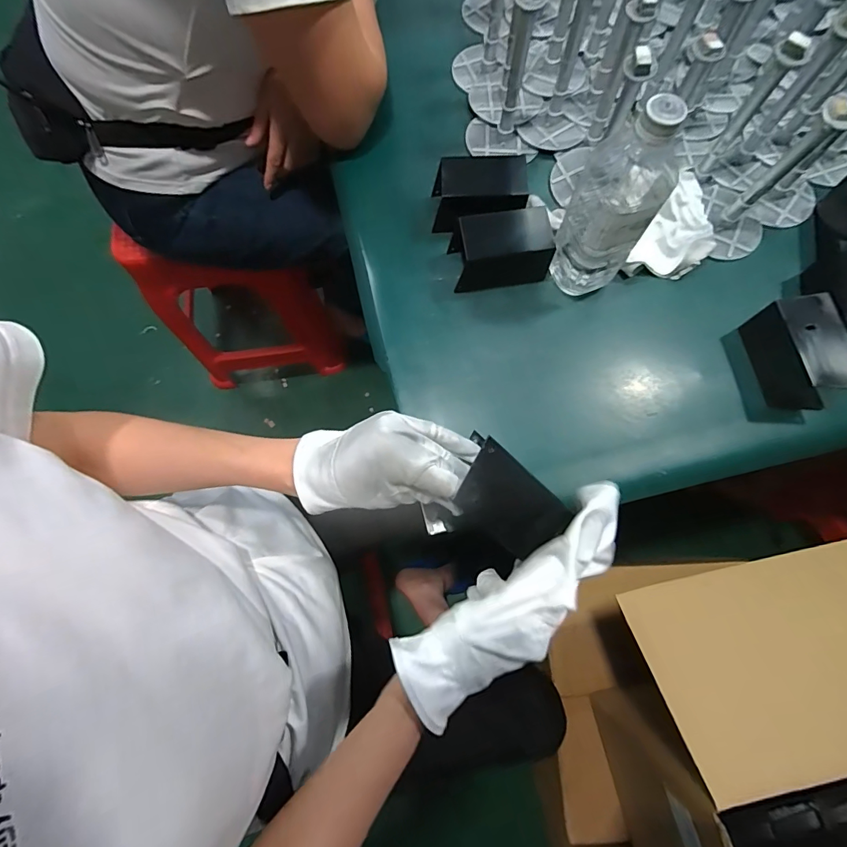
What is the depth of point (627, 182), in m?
0.374
